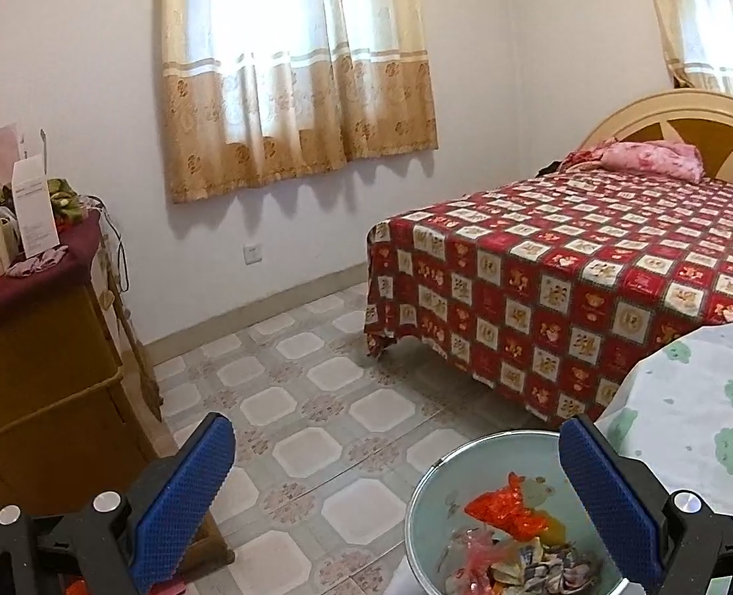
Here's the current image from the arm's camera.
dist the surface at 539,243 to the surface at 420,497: 75 centimeters
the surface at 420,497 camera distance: 35 centimeters
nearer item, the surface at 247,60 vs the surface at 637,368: the surface at 637,368
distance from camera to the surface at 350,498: 102 centimeters
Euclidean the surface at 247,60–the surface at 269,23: 23 centimeters
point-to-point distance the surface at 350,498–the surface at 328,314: 113 centimeters
